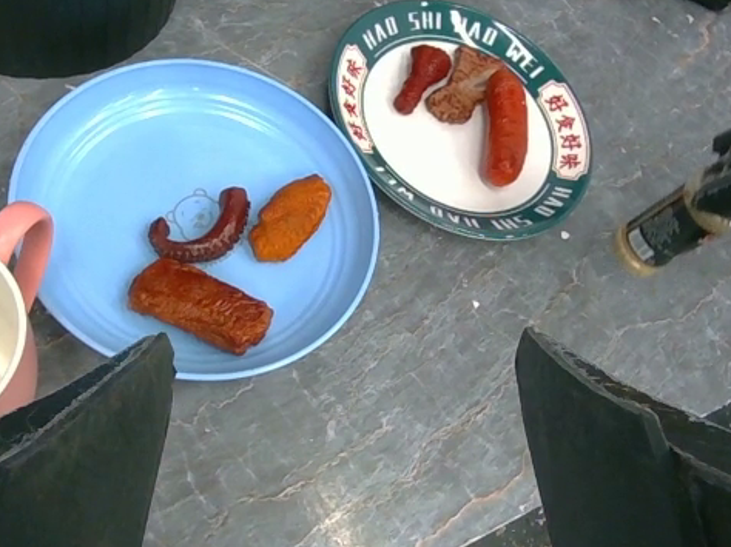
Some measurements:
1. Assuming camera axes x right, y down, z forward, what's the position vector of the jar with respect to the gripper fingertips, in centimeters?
(18.5, -4.0, 25.1)
